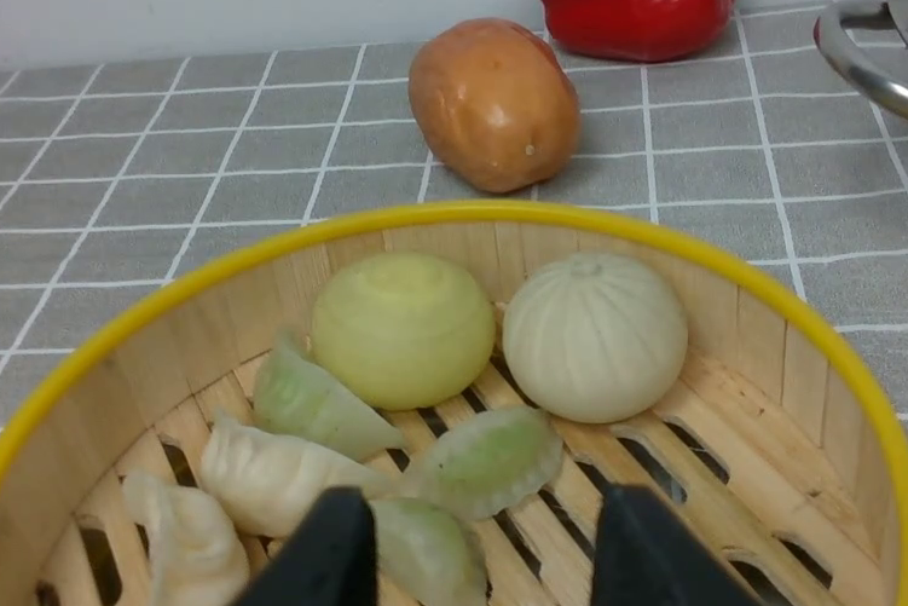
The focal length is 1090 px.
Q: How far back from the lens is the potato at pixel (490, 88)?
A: Its depth is about 409 millimeters.
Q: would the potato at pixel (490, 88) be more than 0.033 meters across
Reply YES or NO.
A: YES.
